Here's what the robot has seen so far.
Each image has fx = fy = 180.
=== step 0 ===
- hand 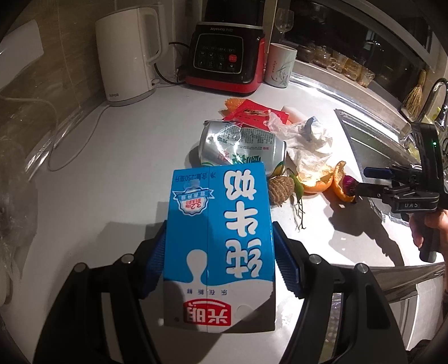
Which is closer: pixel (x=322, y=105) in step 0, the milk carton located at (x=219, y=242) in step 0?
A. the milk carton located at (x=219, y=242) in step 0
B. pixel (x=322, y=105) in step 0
A
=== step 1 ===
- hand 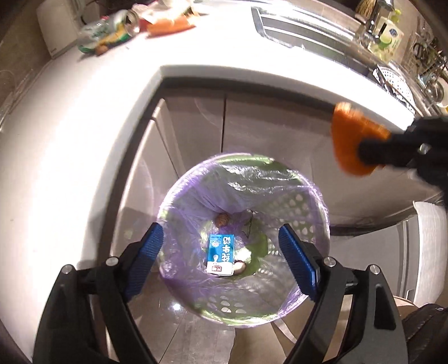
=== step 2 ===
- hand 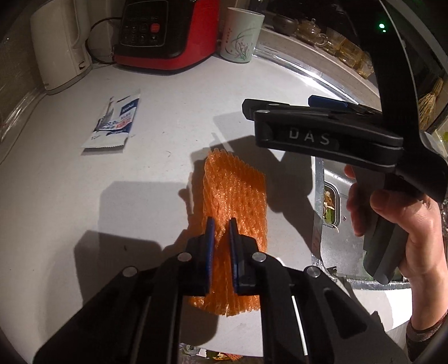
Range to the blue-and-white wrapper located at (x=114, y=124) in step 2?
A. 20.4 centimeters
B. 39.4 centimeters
A
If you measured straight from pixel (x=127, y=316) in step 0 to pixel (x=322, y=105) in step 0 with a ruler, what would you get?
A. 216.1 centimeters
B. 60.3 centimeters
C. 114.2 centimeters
B
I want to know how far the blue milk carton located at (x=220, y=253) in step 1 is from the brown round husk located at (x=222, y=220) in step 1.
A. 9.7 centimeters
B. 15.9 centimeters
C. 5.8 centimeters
A
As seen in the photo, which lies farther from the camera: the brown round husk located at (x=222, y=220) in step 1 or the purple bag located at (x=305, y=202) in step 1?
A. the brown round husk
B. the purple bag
A
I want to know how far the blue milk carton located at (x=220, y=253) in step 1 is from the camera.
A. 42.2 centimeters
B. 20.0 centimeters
A
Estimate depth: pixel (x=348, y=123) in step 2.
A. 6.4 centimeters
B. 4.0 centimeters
A
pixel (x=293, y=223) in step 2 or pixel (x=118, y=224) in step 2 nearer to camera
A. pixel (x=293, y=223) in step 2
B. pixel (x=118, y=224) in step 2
B
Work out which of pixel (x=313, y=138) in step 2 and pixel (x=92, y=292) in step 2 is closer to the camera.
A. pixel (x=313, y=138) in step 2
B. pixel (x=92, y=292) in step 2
A
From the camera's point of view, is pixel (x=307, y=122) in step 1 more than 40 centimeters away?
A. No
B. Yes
A
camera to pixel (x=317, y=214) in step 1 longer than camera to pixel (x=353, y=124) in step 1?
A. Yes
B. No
A
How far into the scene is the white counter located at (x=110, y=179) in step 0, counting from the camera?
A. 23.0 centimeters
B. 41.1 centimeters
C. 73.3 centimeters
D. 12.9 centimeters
A
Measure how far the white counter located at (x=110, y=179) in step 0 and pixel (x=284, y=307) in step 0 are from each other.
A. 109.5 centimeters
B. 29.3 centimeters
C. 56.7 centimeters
B
